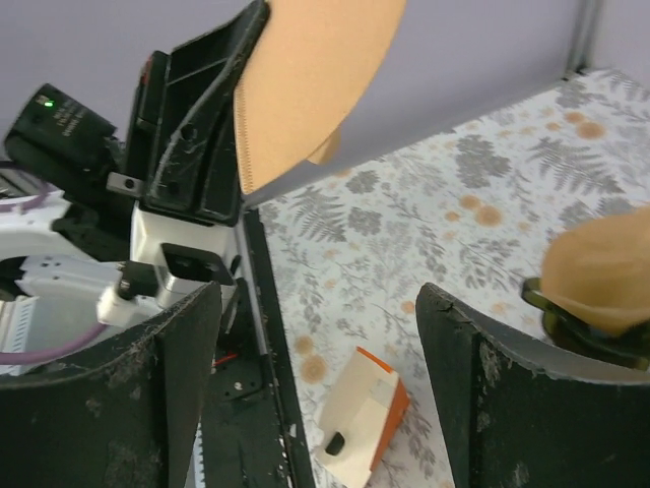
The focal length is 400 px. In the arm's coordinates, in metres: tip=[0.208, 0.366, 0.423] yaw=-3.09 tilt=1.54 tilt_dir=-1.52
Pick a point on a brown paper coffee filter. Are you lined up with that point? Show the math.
Brown paper coffee filter: at (319, 53)
Spot straight below the gripper: (413, 464)
Offset right in the picture ≈ 0.011 m (measured parallel to the ground, though from here the point appears left of the landing spot)
Offset up in the picture ≈ 0.105 m
Picture right, in the arm's axes = (cos(yaw), sin(yaw)) = (cos(-3.09), sin(-3.09)) = (-0.999, -0.052)
Picture up, in the arm's axes = (-sin(yaw), cos(yaw)) = (0.052, -0.999)
Move = offset right × picture right + offset up × picture up = 0.011 × (-0.999, -0.052) + 0.105 × (0.052, -0.999) = (-0.006, -0.105) m
Target = tip + move = (0.208, 0.366) + (-0.006, -0.105) = (0.202, 0.261) m
Length of the move = √((-0.006)² + (-0.105)²) = 0.105 m
Lined up (within 0.02 m)? 0.105 ≥ 0.02, so no
